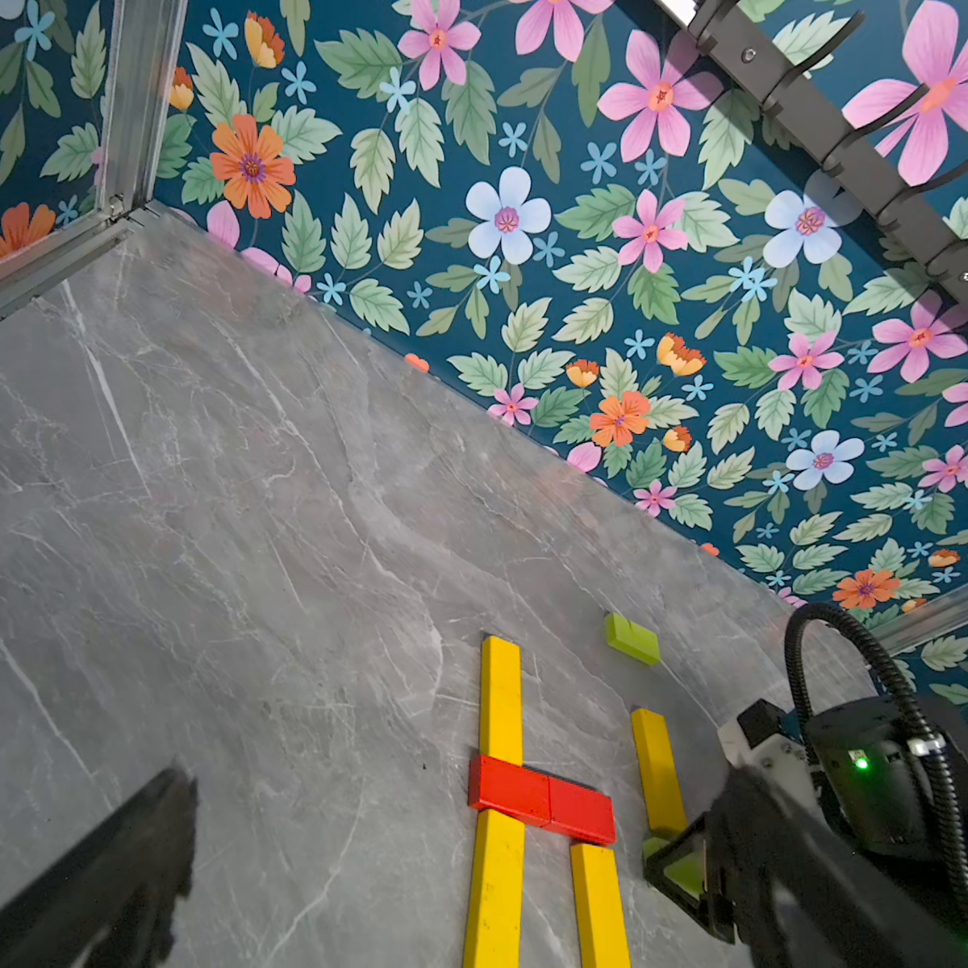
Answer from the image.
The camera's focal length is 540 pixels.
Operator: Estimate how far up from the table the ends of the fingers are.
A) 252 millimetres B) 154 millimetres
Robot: A) 252 millimetres
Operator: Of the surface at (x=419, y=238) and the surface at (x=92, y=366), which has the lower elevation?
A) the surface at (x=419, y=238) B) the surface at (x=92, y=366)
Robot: B) the surface at (x=92, y=366)
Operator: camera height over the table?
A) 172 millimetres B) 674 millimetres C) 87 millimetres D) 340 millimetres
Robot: D) 340 millimetres
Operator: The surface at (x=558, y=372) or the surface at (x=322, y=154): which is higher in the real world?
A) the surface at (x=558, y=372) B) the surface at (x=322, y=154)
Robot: B) the surface at (x=322, y=154)
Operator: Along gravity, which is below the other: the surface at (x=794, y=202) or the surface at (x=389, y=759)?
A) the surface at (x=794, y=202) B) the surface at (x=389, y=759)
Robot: B) the surface at (x=389, y=759)
